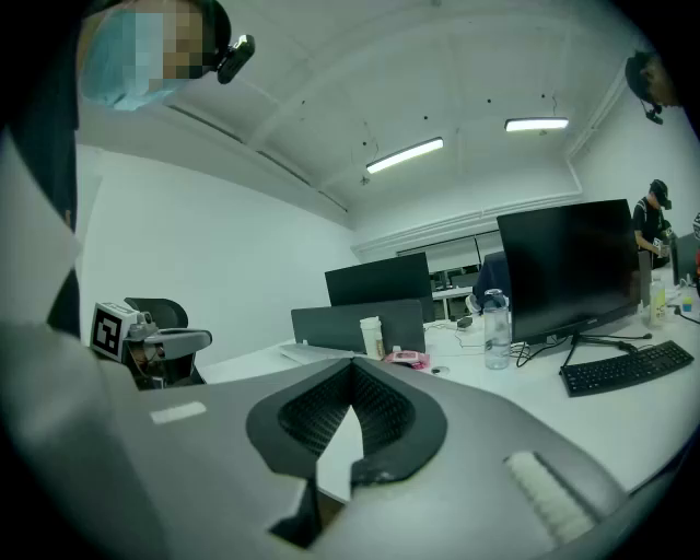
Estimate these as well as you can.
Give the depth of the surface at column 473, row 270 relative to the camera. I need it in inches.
114.9 in
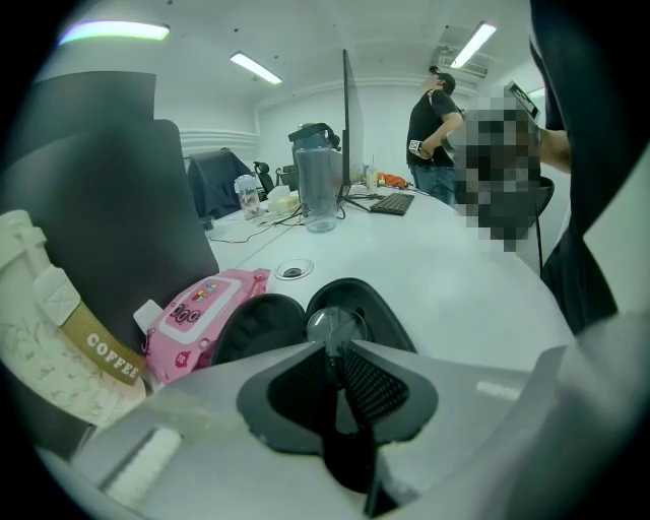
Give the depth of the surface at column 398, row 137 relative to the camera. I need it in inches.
85.7 in
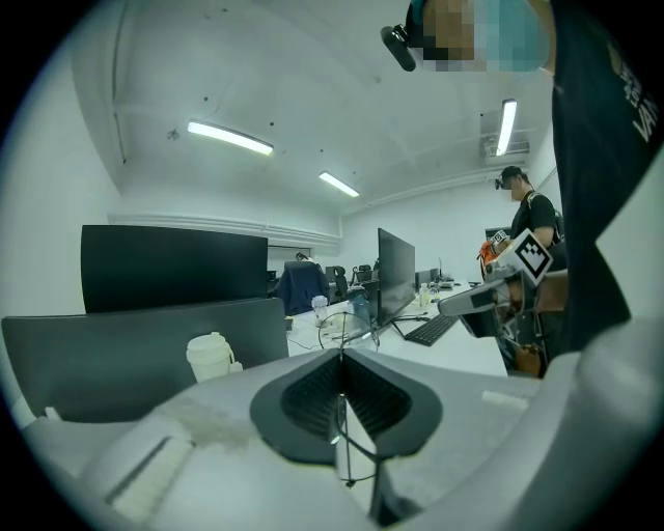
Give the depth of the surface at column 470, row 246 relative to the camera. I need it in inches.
91.8 in
